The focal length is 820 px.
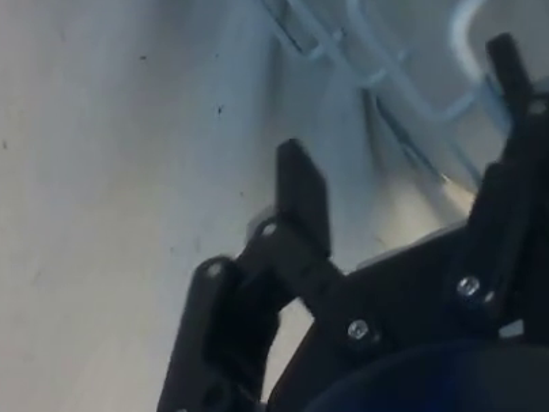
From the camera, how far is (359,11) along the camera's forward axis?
300 mm

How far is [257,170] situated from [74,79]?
125mm

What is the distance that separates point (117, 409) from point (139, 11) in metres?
0.265

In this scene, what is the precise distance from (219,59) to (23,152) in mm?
127

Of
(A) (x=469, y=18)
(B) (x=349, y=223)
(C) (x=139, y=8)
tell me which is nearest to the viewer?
(A) (x=469, y=18)

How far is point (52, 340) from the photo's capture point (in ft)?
1.749

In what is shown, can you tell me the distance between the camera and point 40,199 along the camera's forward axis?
50.0 cm

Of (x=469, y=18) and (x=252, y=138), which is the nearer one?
(x=469, y=18)

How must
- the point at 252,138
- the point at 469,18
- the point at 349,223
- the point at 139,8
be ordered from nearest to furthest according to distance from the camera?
1. the point at 469,18
2. the point at 139,8
3. the point at 252,138
4. the point at 349,223

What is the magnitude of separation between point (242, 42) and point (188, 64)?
35mm

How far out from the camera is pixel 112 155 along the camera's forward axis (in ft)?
1.650

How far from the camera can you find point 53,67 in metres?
0.477

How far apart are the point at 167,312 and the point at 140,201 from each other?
0.263ft

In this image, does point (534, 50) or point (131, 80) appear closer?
point (534, 50)

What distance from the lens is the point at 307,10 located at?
0.459m

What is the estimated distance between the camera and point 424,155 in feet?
1.818

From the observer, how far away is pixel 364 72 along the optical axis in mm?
494

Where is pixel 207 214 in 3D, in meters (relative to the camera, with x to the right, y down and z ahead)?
(-0.043, 0.005, 0.531)

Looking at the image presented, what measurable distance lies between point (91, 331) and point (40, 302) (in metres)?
0.038

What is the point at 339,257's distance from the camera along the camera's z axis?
56.9 cm

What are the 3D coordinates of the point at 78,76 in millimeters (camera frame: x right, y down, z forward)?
(-113, -74, 482)

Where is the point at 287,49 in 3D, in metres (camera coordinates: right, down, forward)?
(0.008, -0.095, 0.506)

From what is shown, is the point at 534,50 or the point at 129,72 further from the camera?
the point at 129,72
